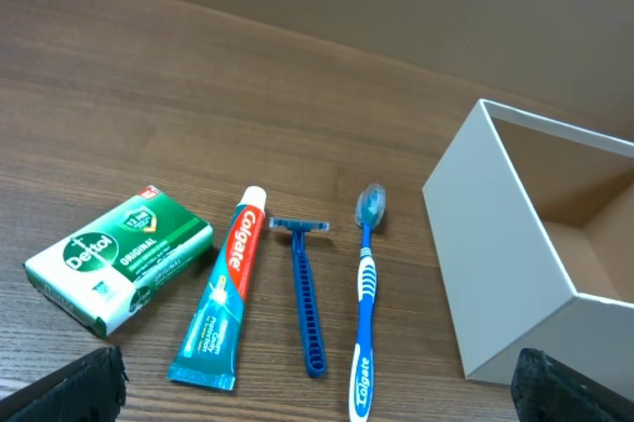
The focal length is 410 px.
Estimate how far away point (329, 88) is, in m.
0.480
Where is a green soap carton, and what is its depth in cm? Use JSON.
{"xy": [99, 272], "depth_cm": 21.4}
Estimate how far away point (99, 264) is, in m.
0.216
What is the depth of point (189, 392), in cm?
21.3
